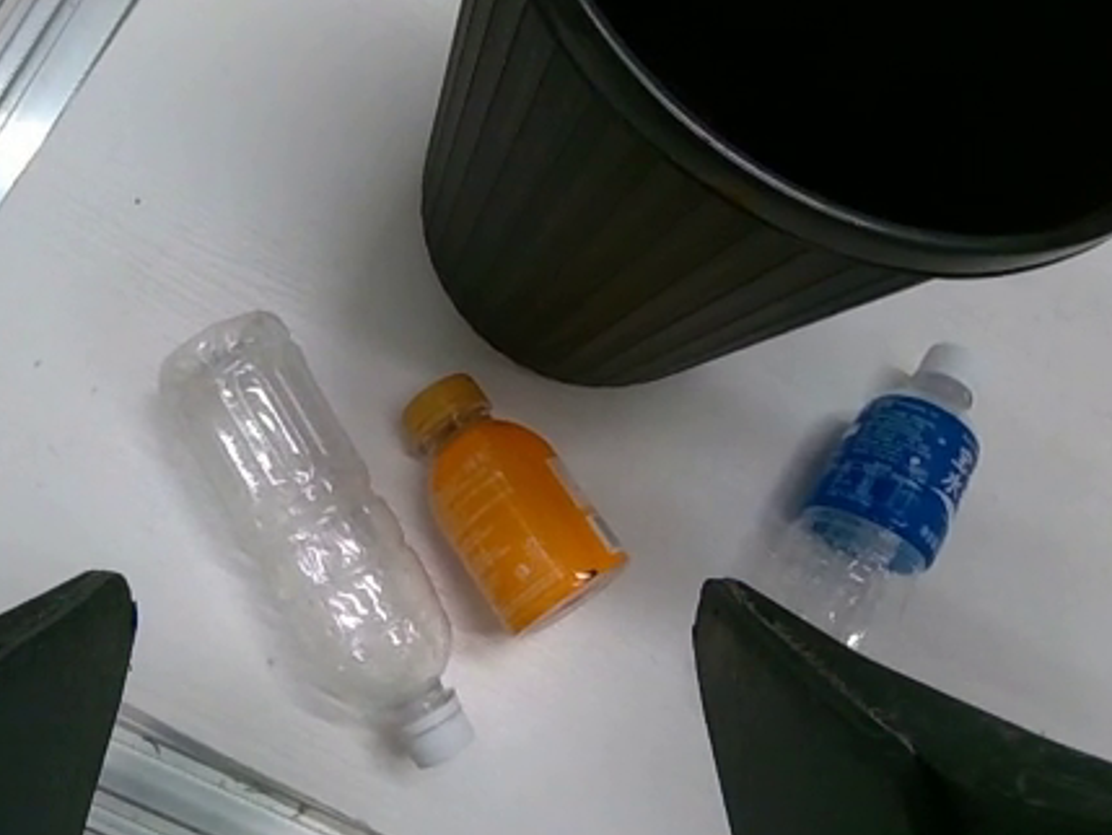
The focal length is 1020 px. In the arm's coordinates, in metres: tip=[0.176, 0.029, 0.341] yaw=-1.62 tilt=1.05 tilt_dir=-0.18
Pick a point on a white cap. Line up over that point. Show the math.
White cap: at (439, 732)
Where the gripper would land: (277, 627)
Gap right in the image ~ 0.068 m
Gap up in the image ~ -0.045 m
Image right, in the arm's axes = (cos(yaw), sin(yaw)) = (cos(-1.62), sin(-1.62)) = (-0.049, -0.999)
Image up, in the arm's axes = (-sin(yaw), cos(yaw)) = (0.999, -0.049)
Move = gap right * image right + gap up * image up = 0.068 * (-0.049, -0.999) + (-0.045) * (0.999, -0.049) = (-0.048, -0.066) m
Target = tip + move = (0.176, 0.029) + (-0.048, -0.066) = (0.128, -0.037) m
Length of the move = sqrt((-0.048)**2 + (-0.066)**2) = 0.082 m
Lined up to begin with (within 0.02 m)? 0.082 >= 0.02, so no
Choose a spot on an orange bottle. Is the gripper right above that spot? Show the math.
Orange bottle: at (535, 545)
Where the gripper would land: (277, 627)
Gap right in the image ~ 0.103 m
Gap up in the image ~ 0.034 m
Image right, in the arm's axes = (cos(yaw), sin(yaw)) = (cos(-1.62), sin(-1.62)) = (-0.049, -0.999)
Image up, in the arm's axes = (-sin(yaw), cos(yaw)) = (0.999, -0.049)
Move = gap right * image right + gap up * image up = 0.103 * (-0.049, -0.999) + 0.034 * (0.999, -0.049) = (0.029, -0.105) m
Target = tip + move = (0.176, 0.029) + (0.029, -0.105) = (0.205, -0.076) m
Length of the move = sqrt(0.029**2 + (-0.105)**2) = 0.109 m
Lined up (within 0.02 m)? 0.109 >= 0.02, so no
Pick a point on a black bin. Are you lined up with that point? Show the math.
Black bin: at (760, 97)
Where the gripper would land: (277, 627)
Gap right in the image ~ 0.212 m
Gap up in the image ~ 0.247 m
Image right, in the arm's axes = (cos(yaw), sin(yaw)) = (cos(-1.62), sin(-1.62)) = (-0.049, -0.999)
Image up, in the arm's axes = (-sin(yaw), cos(yaw)) = (0.999, -0.049)
Move = gap right * image right + gap up * image up = 0.212 * (-0.049, -0.999) + 0.247 * (0.999, -0.049) = (0.236, -0.224) m
Target = tip + move = (0.176, 0.029) + (0.236, -0.224) = (0.412, -0.195) m
Length of the move = sqrt(0.236**2 + (-0.224)**2) = 0.325 m
Lined up (within 0.02 m)? 0.325 >= 0.02, so no
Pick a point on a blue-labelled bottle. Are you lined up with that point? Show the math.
Blue-labelled bottle: at (869, 527)
Where the gripper would land: (277, 627)
Gap right in the image ~ 0.273 m
Gap up in the image ~ 0.047 m
Image right, in the arm's axes = (cos(yaw), sin(yaw)) = (cos(-1.62), sin(-1.62)) = (-0.049, -0.999)
Image up, in the arm's axes = (-sin(yaw), cos(yaw)) = (0.999, -0.049)
Move = gap right * image right + gap up * image up = 0.273 * (-0.049, -0.999) + 0.047 * (0.999, -0.049) = (0.034, -0.275) m
Target = tip + move = (0.176, 0.029) + (0.034, -0.275) = (0.210, -0.246) m
Length of the move = sqrt(0.034**2 + (-0.275)**2) = 0.277 m
Lined up (within 0.02 m)? 0.277 >= 0.02, so no
